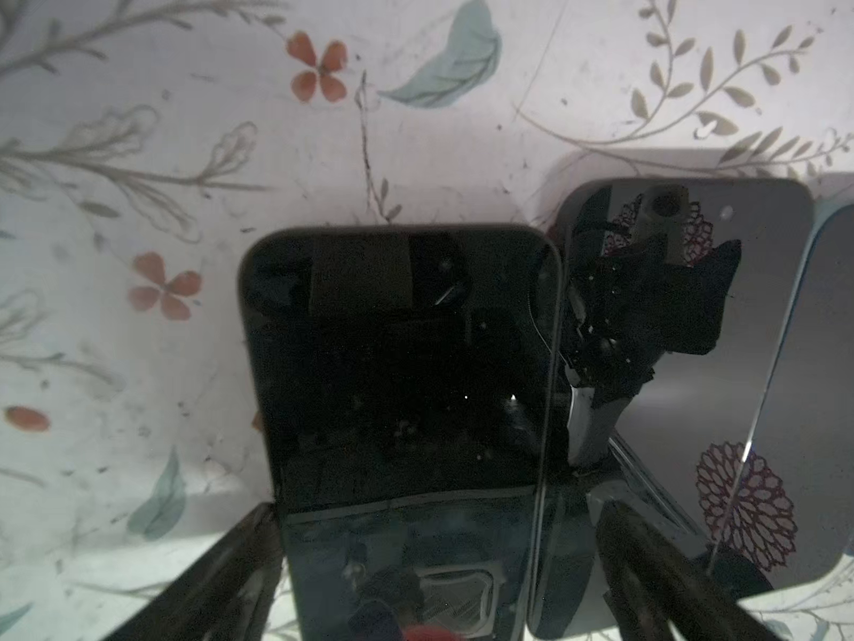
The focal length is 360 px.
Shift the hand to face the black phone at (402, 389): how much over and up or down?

The alignment correction needed for the black phone at (402, 389) in the end effector's frame is 12 mm left and 34 mm up.

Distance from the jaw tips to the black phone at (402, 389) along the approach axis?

In the pointing direction, the distance still to close between the jaws and the black phone at (402, 389) is 8 mm.

